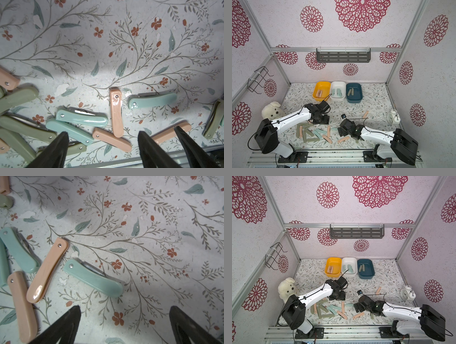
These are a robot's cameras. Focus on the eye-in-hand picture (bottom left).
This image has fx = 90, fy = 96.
left or right to line up w/ the mint knife located at (93, 277)? Format: JSON
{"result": "left"}
What is the remaining forward travel for the fingers to reach the mint knife located at (93, 277)? Answer in centimetres. Format: JSON
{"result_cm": 5.1}
